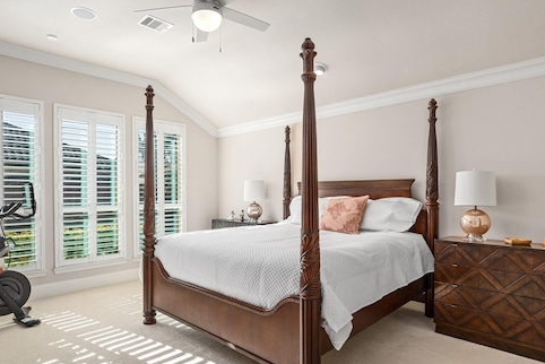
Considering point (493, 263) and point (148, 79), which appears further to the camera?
point (148, 79)

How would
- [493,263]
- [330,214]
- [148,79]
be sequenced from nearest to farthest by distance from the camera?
[493,263], [330,214], [148,79]

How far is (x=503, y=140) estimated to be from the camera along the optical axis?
11.2ft

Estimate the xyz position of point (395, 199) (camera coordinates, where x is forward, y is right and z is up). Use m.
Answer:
(3.92, 1.39, -0.20)

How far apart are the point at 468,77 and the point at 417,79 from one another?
49cm

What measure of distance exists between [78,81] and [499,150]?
4.95 meters

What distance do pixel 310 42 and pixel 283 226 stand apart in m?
2.51

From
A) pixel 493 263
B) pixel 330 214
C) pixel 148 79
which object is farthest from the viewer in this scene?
pixel 148 79

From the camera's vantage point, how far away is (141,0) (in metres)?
2.96

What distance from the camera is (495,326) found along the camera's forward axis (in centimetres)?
279

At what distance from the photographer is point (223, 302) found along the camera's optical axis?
2.55 m

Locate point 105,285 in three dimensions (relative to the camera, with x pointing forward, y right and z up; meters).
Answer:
(4.55, -2.28, -1.41)

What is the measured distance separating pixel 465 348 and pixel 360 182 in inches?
82.9

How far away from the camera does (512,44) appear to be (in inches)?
124

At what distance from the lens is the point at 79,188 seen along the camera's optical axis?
172 inches

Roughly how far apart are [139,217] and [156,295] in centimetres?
197

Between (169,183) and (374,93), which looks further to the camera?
(169,183)

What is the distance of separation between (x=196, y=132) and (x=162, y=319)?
3.31 metres

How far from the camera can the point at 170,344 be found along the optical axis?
285 centimetres

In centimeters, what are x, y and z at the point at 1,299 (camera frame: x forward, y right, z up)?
(318, -261, -113)

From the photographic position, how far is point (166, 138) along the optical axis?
5401 mm

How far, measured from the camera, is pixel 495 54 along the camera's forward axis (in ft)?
10.8

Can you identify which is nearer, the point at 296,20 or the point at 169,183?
the point at 296,20
